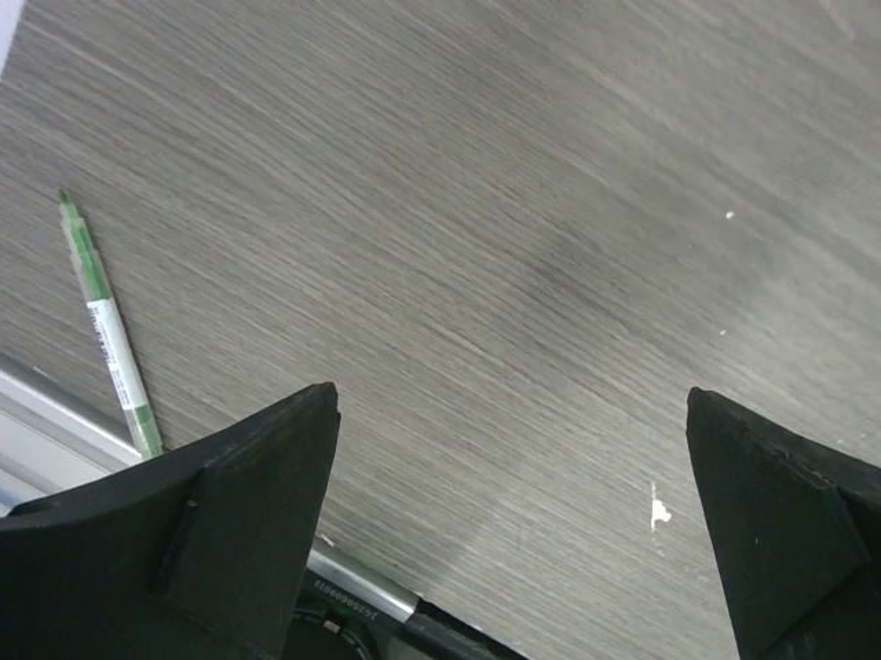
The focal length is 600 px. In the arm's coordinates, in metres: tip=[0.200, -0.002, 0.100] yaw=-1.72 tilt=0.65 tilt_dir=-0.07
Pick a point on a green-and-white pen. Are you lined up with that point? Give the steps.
Green-and-white pen: pixel (84, 255)
Going straight down, the gripper lands at: (527, 326)
Error right in the image ≈ -0.182 m
Error up in the image ≈ 0.028 m
Image right, in the arm's axes = (cos(yaw), sin(yaw)) = (cos(-1.72), sin(-1.72)) = (-0.149, -0.989)
Image up, in the arm's axes = (-sin(yaw), cos(yaw)) = (0.989, -0.149)
Move = error right × image right + error up × image up = -0.182 × (-0.149, -0.989) + 0.028 × (0.989, -0.149) = (0.055, 0.176) m
New position = tip + move = (0.200, -0.002) + (0.055, 0.176) = (0.255, 0.174) m
Distance to move = √(0.055² + 0.176²) = 0.184 m
Lined up (within 0.02 m)? 0.184 ≥ 0.02, so no
